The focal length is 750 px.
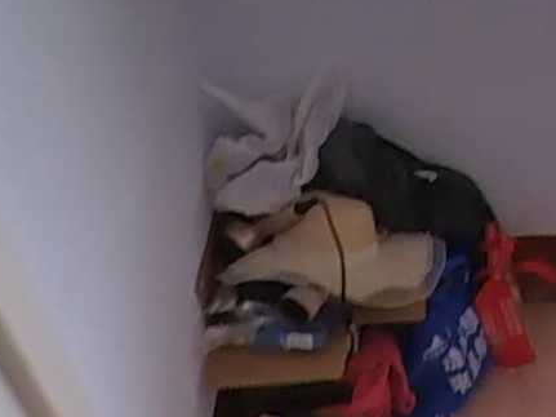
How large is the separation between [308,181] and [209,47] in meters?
0.317

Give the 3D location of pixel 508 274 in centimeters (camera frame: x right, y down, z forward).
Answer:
(46.7, 13.3, 148.9)

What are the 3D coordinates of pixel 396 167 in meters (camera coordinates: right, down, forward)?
(0.232, -0.081, 1.447)

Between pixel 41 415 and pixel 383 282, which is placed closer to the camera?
pixel 41 415

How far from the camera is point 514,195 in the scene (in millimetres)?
1525

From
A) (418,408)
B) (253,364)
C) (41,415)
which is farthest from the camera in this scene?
(418,408)

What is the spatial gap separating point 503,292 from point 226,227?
22.84 inches

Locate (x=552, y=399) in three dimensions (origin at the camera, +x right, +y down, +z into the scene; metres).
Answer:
(0.607, 0.422, 1.622)

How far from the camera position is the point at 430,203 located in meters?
1.447

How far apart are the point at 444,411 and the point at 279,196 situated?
0.540 meters

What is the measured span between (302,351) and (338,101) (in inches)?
19.31

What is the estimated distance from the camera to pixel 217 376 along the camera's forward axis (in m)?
1.319

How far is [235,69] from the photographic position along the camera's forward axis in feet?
4.717

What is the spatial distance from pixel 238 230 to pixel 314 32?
394mm

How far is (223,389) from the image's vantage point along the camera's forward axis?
1321 mm

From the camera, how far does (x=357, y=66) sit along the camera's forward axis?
1.426 metres

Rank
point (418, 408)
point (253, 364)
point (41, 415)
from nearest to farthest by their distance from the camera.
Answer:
1. point (41, 415)
2. point (253, 364)
3. point (418, 408)

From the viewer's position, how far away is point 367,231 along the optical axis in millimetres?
1372

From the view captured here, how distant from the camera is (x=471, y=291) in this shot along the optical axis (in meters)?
1.447

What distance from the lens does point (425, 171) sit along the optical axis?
1.471 meters

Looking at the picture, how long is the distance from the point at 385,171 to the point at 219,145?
0.321 metres

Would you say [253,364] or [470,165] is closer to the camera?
[253,364]
